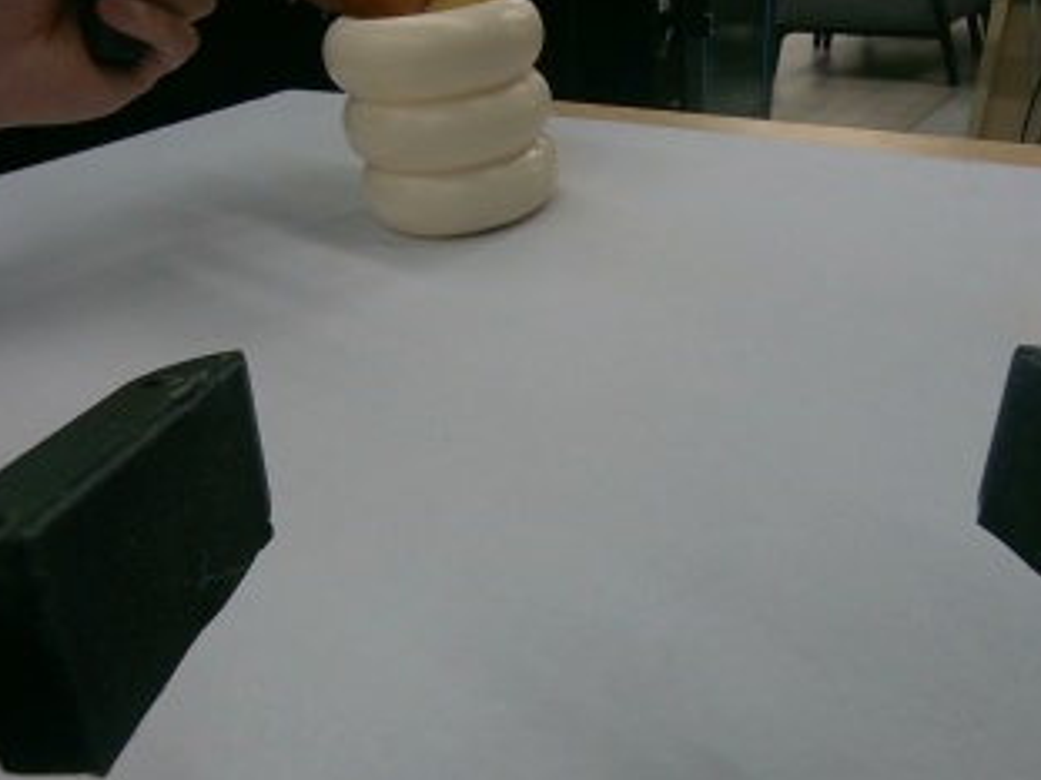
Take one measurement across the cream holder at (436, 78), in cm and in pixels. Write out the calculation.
True span ≈ 9.6 cm
Edges: (351, 138), (546, 91)
Span in the image = √((546 - 351)² + (138 - 91)²) = 201 px
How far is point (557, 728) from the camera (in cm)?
14.8
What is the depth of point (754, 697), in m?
0.149
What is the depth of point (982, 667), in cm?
14.9
